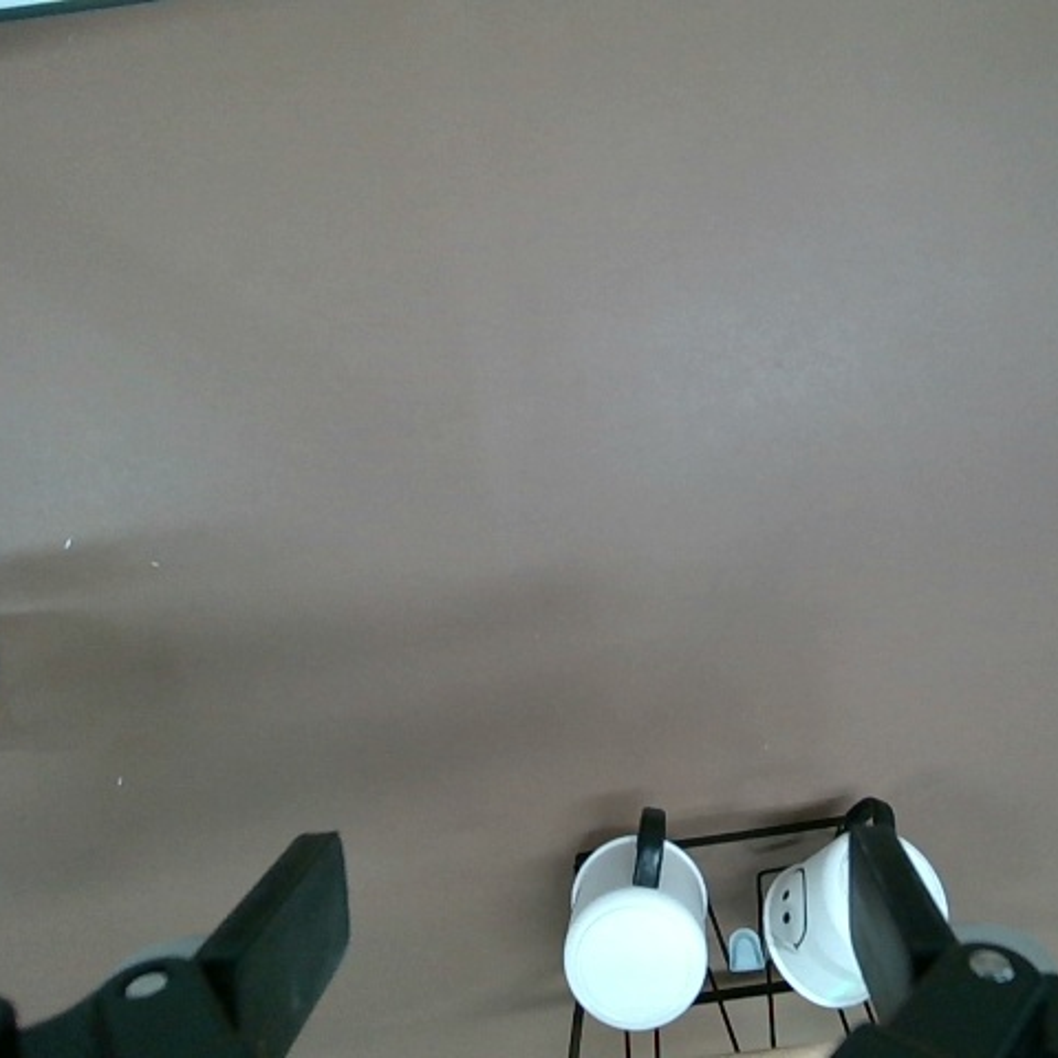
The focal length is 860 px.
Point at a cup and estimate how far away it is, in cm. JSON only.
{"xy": [638, 948], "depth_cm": 51.9}
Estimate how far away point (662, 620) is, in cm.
64.6
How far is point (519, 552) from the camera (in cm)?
63.8
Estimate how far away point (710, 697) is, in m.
0.652
